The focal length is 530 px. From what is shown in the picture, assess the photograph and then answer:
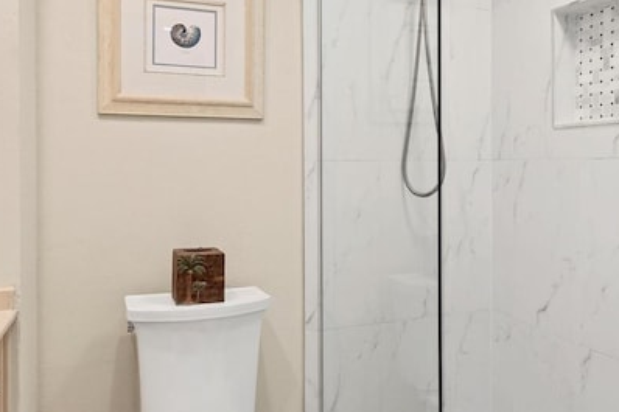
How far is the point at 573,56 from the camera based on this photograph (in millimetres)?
1919

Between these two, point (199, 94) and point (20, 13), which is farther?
point (199, 94)

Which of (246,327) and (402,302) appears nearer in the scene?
(402,302)

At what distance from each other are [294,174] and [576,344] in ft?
3.81

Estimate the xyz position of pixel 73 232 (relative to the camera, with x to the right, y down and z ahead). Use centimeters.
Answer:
(-78, 8, 173)

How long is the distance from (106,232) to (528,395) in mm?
1712

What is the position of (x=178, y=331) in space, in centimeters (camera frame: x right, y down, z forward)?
(-40, 38, 161)

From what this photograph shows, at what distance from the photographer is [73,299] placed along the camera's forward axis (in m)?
1.75

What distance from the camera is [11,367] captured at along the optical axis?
4.71ft

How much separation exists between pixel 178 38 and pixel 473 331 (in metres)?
1.69

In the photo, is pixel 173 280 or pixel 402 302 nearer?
pixel 402 302

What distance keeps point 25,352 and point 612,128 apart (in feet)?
6.34

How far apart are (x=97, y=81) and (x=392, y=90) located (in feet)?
3.24

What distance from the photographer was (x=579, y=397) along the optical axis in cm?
190

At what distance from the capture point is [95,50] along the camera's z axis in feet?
5.61

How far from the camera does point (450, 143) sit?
7.34 feet

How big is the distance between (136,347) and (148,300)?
22 centimetres

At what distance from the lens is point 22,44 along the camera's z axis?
140cm

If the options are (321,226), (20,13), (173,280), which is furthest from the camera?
(321,226)

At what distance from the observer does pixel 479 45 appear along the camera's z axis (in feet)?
7.35

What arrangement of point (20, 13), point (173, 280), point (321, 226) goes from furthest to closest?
point (321, 226)
point (173, 280)
point (20, 13)

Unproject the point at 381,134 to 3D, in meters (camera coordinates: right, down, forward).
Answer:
(0.20, -0.20, 1.47)

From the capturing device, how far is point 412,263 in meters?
1.34
